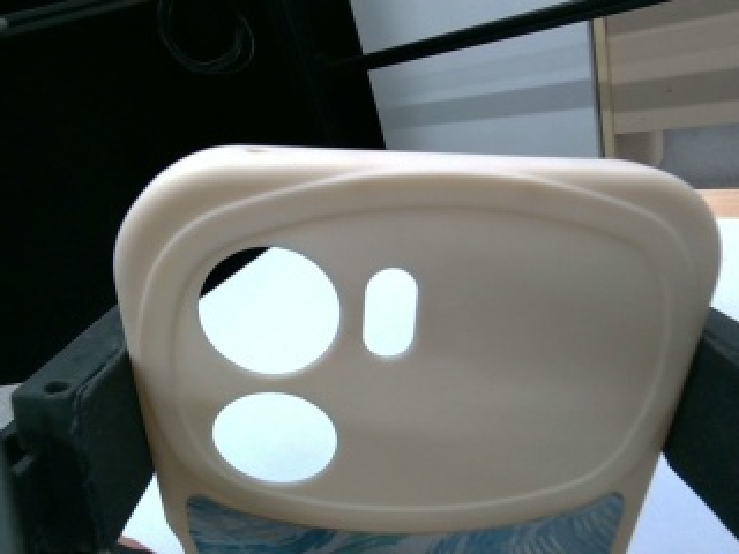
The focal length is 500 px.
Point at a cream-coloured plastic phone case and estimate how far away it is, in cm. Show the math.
Location: (499, 421)
Opposite edges: (128, 348), (693, 348)
Apparent size = 693 − 128 = 565 px
True size ≈ 8.2 cm
Distance from the camera = focal length × true size / apparent size = 500 × 8.2 / 565 = 7.3 cm
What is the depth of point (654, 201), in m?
0.065
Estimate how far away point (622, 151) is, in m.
1.459
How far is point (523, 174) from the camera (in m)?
0.064
